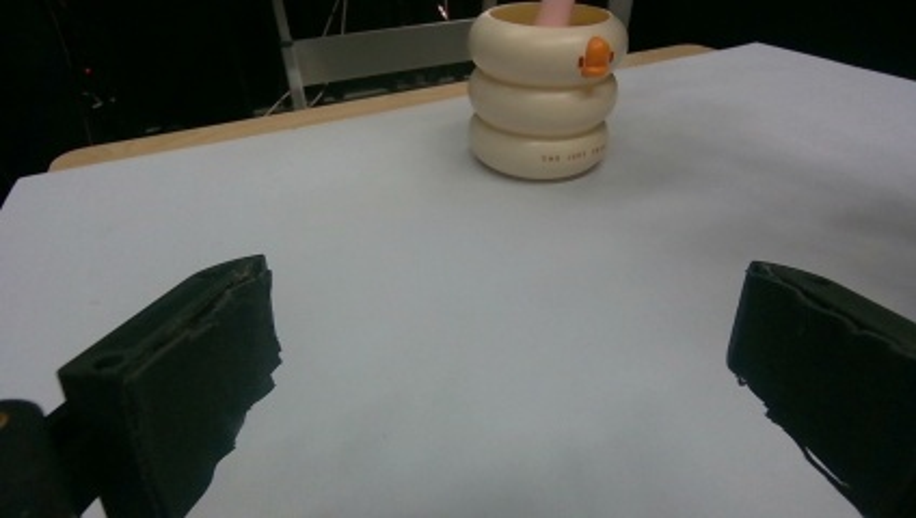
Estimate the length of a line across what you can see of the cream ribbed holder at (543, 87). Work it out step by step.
True span ≈ 9.6 cm
Edges: (469, 90), (616, 90)
Apparent span = 616 − 469 = 147 px
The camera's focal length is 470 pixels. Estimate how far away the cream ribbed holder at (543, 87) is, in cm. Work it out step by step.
Distance = focal length × true span ÷ apparent span = 470 × 9.6 ÷ 147 = 30.7 cm
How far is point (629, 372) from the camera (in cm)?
20.1
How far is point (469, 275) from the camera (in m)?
0.252
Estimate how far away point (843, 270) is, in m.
0.252
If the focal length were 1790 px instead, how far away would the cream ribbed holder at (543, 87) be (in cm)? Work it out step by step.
Distance = focal length × true span ÷ apparent span = 1790 × 9.6 ÷ 147 = 116.9 cm
